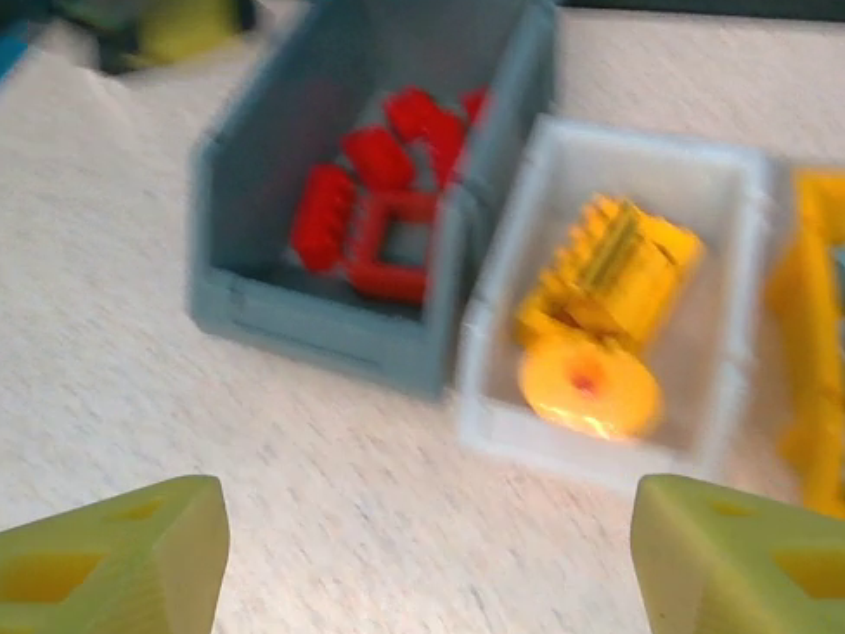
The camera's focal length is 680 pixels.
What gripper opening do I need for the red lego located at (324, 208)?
3.3 cm.

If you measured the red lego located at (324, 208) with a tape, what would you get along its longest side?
7.1 cm.

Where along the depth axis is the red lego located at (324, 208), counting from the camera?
43.0 cm.

